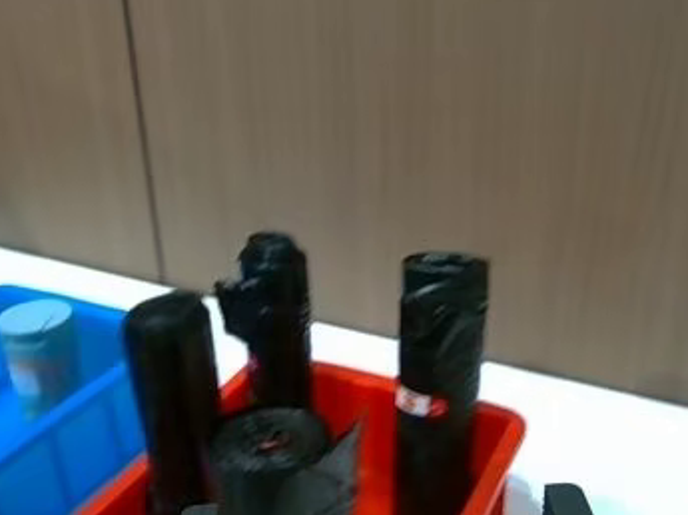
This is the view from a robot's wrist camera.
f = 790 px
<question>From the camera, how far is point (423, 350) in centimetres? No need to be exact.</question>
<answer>40</answer>
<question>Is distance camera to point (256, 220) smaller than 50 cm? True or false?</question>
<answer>false</answer>
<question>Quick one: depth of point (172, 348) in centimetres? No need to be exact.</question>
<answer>35</answer>
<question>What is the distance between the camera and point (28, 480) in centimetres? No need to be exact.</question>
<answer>44</answer>
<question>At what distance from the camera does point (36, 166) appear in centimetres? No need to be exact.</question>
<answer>78</answer>
